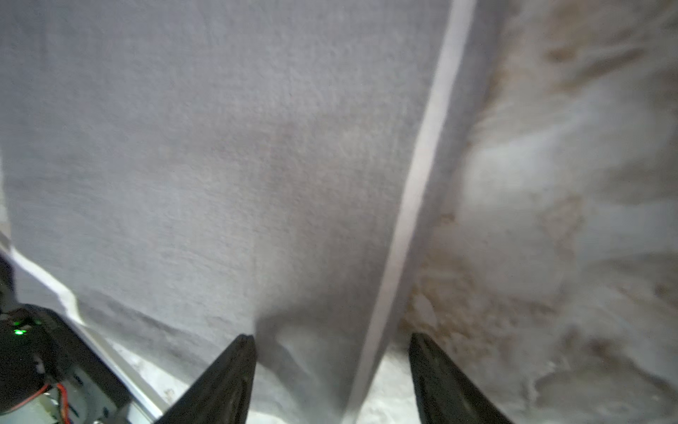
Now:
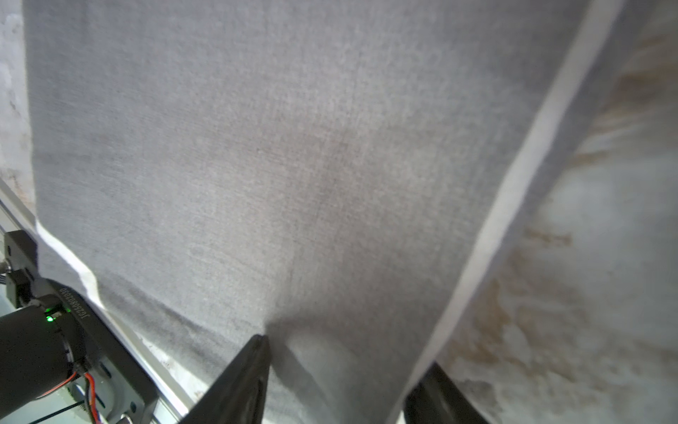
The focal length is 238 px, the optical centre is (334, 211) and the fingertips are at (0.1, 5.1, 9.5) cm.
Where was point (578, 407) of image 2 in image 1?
[477, 360]
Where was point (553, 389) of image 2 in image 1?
[456, 346]
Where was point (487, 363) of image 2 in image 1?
[405, 329]
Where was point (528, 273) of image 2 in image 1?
[427, 247]
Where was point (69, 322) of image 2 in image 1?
[38, 334]
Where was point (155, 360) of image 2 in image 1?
[126, 364]
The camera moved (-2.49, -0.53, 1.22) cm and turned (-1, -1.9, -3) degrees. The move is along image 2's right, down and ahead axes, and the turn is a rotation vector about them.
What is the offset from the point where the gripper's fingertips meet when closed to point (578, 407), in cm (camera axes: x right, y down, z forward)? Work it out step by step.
In image 1: (477, 360)
Lens distortion: small
Corrected for the turn = (477, 360) rotated by (1, 1.9, 3) degrees = (478, 365)
Parallax in x = 478 - 578 = -100 px
Pixels from centre = 478 - 334 = 144 px
Depth = (focal length × move right - pixels from centre × move ahead) / parallax = (238 × (-2.49) - 144 × 1.22) / (-100) = (-592.62 - 175.68) / (-100) = -768.3 / (-100) = 7.7 cm
Right of the camera ≈ 7.9 cm
Down from the camera ≈ 5.9 cm
Offset = (right, down, depth) - fingertips = (7.9, 5.9, 7.7) - (0.1, 5.1, 9.5) = (7.8, 0.8, -1.8) cm
Between the fingers? no
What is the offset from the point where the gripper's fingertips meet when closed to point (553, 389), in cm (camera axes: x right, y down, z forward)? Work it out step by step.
In image 1: (456, 346)
Lens distortion: small
Corrected for the turn = (456, 346) rotated by (1, 1.9, 3) degrees = (458, 349)
Parallax in x = 458 - 553 = -95 px
Pixels from centre = 458 - 334 = 124 px
Depth = (focal length × move right - pixels from centre × move ahead) / parallax = (238 × (-2.49) - 124 × 1.22) / (-95) = (-592.62 - 151.28) / (-95) = -743.9 / (-95) = 7.8 cm
Right of the camera ≈ 7.2 cm
Down from the camera ≈ 5.5 cm
Offset = (right, down, depth) - fingertips = (7.2, 5.5, 7.8) - (0.1, 5.1, 9.5) = (7.1, 0.4, -1.7) cm
Between the fingers? no
